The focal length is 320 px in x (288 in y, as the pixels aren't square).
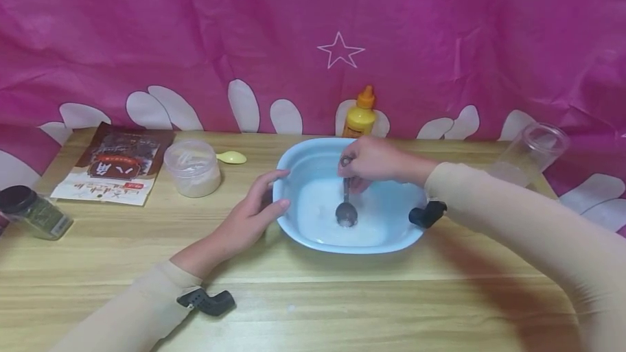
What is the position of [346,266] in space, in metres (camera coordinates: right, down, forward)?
(0.057, 0.165, 0.535)

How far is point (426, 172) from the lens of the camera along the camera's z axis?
442 millimetres

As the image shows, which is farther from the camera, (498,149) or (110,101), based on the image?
(498,149)

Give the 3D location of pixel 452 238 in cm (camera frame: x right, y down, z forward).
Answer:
(25.1, 12.4, 57.2)

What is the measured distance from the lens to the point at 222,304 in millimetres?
449

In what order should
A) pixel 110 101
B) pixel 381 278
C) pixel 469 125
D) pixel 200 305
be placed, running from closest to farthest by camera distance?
pixel 200 305
pixel 381 278
pixel 110 101
pixel 469 125

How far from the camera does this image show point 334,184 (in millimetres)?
627

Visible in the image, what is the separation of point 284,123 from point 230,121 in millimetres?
113

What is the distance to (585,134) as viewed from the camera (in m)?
0.589

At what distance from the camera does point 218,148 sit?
669 mm

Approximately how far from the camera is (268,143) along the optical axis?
676 millimetres

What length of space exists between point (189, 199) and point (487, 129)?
65.2 cm

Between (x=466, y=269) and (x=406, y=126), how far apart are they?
0.342 m

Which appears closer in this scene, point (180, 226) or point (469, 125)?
point (180, 226)

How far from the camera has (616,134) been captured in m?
0.505

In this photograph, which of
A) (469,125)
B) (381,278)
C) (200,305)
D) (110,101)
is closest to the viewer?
(200,305)

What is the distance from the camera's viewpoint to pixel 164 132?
67.5 cm

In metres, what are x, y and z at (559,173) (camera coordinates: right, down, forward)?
(0.518, -0.005, 0.656)

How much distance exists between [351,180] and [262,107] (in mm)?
260

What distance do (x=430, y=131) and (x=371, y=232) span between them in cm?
33.1

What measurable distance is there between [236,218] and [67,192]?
1.027ft

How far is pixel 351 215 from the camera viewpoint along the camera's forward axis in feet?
1.863
